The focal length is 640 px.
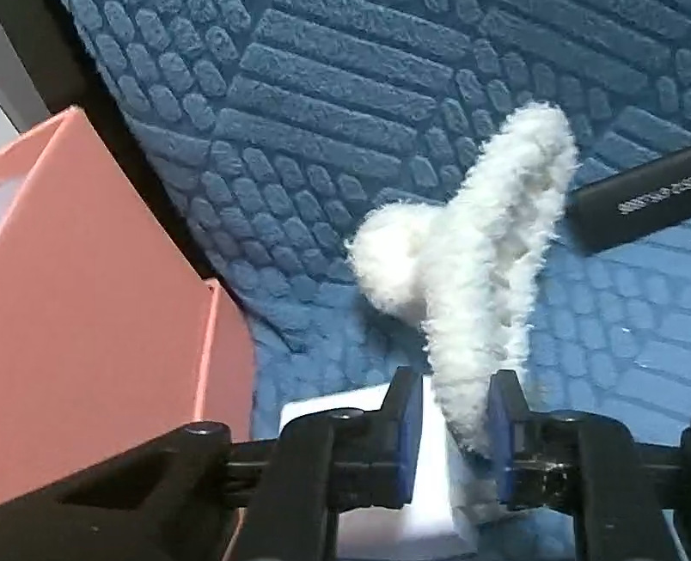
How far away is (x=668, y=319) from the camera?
18.9cm

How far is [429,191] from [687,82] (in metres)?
0.100

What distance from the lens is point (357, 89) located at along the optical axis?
0.200 m

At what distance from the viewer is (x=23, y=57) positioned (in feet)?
0.645

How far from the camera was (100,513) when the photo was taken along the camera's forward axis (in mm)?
74

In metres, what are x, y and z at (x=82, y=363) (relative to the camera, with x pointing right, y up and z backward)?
(-0.072, -0.023, -0.164)

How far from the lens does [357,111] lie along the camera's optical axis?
0.676 ft

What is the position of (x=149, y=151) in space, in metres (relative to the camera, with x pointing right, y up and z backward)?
(-0.069, 0.043, -0.213)

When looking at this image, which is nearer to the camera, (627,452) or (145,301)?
(627,452)

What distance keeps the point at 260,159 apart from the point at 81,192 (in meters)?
0.063

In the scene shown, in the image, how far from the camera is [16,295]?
14.8cm

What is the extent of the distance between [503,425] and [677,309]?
0.111 metres

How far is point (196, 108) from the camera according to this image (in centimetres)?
20.2

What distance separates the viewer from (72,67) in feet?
0.650

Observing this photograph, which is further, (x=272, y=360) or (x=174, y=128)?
(x=272, y=360)

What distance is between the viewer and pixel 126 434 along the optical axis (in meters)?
0.171

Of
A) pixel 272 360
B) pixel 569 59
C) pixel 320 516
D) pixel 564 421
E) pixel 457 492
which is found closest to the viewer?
pixel 320 516

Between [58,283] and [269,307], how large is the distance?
0.096m

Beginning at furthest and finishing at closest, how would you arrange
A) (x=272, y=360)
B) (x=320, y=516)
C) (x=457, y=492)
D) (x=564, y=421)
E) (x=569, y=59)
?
(x=272, y=360), (x=569, y=59), (x=457, y=492), (x=564, y=421), (x=320, y=516)

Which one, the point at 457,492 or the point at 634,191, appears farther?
the point at 634,191

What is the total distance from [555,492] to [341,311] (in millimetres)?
156

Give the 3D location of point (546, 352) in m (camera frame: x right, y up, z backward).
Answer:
(0.065, -0.024, -0.201)

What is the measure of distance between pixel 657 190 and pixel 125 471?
7.64 inches
